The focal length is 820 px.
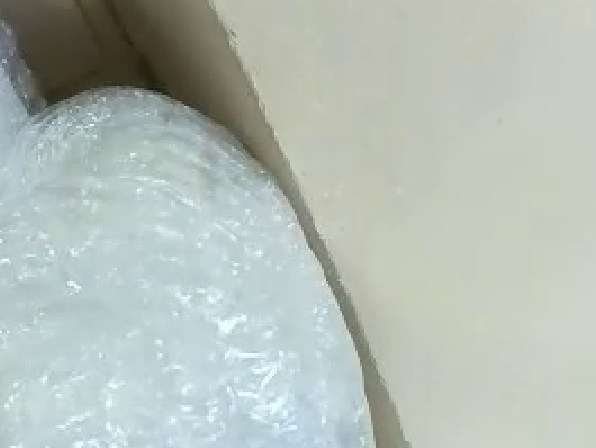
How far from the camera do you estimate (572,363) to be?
0.193 meters

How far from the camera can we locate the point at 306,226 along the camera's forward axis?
6.14 inches

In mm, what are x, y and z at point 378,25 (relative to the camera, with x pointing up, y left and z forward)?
(35, -15, 143)

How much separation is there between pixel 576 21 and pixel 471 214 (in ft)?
0.149

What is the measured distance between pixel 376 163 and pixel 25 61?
11.7cm

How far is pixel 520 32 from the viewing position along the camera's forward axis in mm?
153

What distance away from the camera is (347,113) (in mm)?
147

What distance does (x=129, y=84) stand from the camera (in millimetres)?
233

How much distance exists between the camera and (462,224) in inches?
6.51

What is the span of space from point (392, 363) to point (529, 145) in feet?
0.178

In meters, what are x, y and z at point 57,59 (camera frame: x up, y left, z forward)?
(0.048, 0.068, 0.222)

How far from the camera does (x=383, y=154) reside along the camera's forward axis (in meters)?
0.153

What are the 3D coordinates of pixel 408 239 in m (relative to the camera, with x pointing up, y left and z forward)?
(-0.003, -0.022, 0.162)

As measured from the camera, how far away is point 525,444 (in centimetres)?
19.9

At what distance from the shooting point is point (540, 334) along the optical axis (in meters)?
0.185
